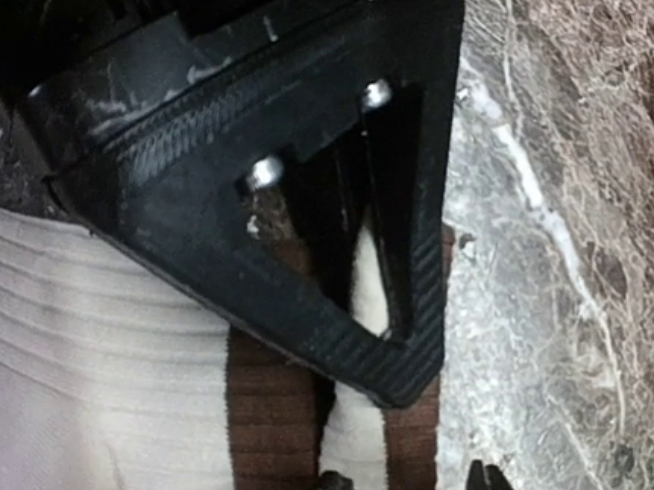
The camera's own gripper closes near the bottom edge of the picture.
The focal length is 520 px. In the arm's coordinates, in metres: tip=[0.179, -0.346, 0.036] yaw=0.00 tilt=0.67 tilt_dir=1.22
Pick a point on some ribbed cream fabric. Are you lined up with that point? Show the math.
Ribbed cream fabric: at (76, 416)
Where the gripper would land if lowered vertically: (403, 478)
Gap right in the picture ≈ -0.072 m
Gap up in the picture ≈ 0.010 m
Picture right, in the arm's axes = (cos(yaw), sin(yaw)) = (cos(0.00), sin(0.00)) = (1.000, 0.000)
Picture up, in the arm's axes = (-sin(yaw), cos(yaw)) = (0.000, 1.000)
Move = gap right × picture right + gap up × picture up = -0.072 × (1.000, 0.000) + 0.010 × (0.000, 1.000) = (-0.072, 0.010) m
Goal = tip + move = (0.179, -0.346) + (-0.072, 0.010) = (0.107, -0.336) m
Distance to move = √((-0.072)² + 0.010²) = 0.073 m
Lined up (within 0.02 m)? 0.073 ≥ 0.02, so no
